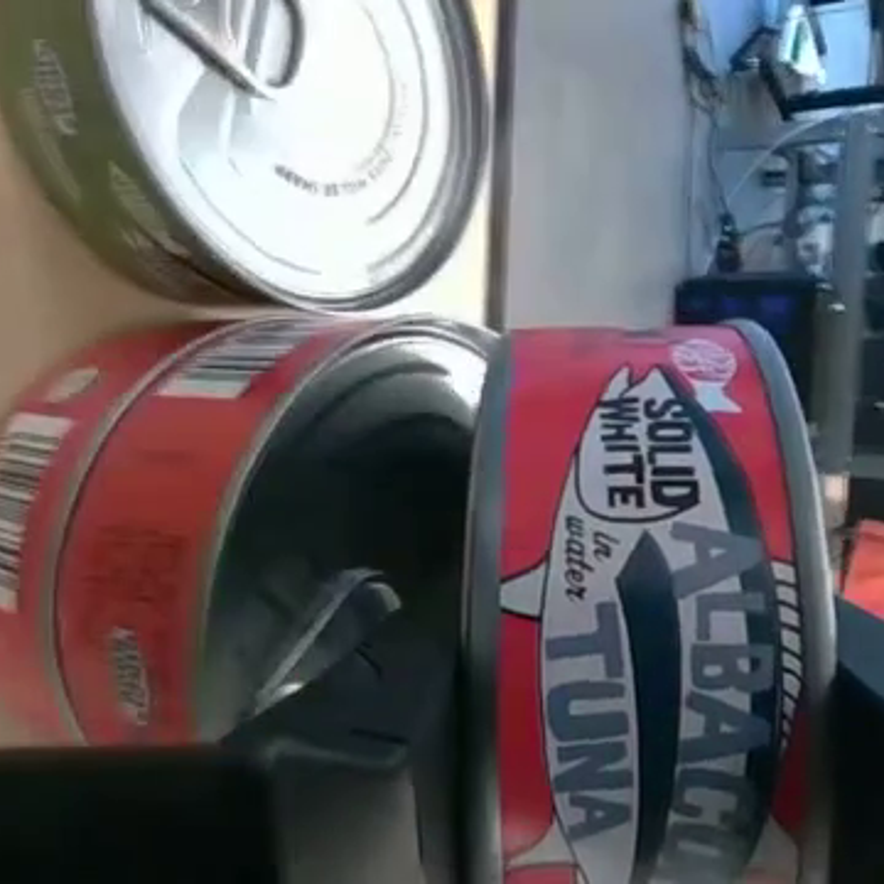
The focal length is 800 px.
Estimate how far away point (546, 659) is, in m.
0.074
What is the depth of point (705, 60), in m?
2.643
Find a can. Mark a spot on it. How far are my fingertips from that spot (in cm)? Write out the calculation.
Where the fingertips would meet: at (618, 577), depth ≈ 10.9 cm
Can: at (249, 133), depth ≈ 11.7 cm
Forward = object depth − fingertip depth = 11.7 − 10.9 = 0.8 cm
Right of the fingertips ≈ -5.4 cm
Down from the fingertips ≈ -6.4 cm
Total distance = √(forward² + right² + down²) = √(0.8² + (-5.4)² + (-6.4)²) = 8.4 cm
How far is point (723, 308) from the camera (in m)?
2.622
